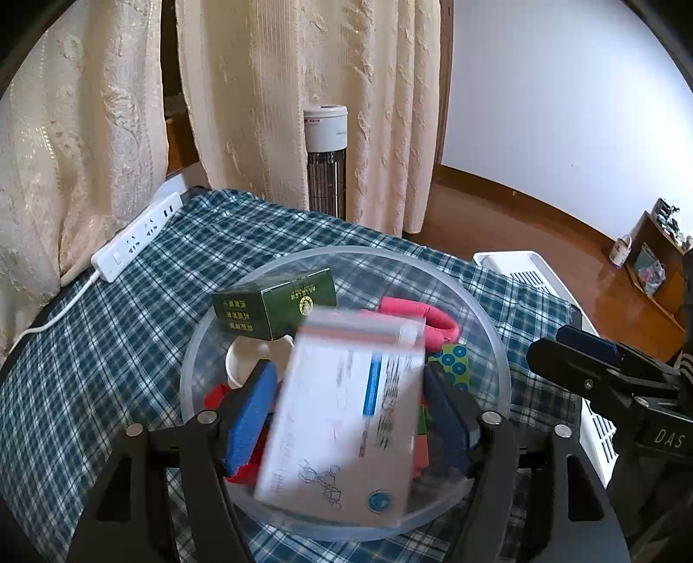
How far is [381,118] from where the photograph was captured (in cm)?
82.9

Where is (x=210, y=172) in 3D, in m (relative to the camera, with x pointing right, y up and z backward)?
(-0.267, 0.237, -0.432)

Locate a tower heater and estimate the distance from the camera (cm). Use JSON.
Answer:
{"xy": [325, 160], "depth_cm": 54.6}

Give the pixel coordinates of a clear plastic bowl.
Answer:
(497, 346)

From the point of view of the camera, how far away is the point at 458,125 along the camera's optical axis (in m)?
1.862

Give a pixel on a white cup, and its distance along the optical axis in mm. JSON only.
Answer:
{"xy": [243, 364], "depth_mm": 171}

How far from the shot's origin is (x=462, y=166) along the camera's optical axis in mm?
2106

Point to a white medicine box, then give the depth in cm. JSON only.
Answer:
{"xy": [346, 411], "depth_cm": 9.6}

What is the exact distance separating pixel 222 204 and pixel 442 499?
0.454 m

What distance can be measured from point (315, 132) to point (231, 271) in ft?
1.240

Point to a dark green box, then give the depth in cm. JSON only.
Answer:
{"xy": [277, 305], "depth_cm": 15.1}

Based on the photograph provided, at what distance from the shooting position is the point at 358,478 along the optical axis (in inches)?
3.07

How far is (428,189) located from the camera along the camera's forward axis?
1.330 m

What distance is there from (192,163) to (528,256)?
75.5cm

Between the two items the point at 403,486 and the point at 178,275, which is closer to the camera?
the point at 403,486

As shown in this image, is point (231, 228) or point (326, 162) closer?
point (231, 228)

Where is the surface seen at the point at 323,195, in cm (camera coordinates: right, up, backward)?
(-6.0, 24.3, -62.7)

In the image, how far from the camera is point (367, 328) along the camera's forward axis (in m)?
0.119

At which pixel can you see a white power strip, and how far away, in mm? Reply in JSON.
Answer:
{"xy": [138, 234], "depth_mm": 300}

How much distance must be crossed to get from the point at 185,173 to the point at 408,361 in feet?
1.818

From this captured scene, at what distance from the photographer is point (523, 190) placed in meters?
1.934

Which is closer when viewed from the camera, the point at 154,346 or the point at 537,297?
the point at 154,346

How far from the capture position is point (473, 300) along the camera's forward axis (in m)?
0.197
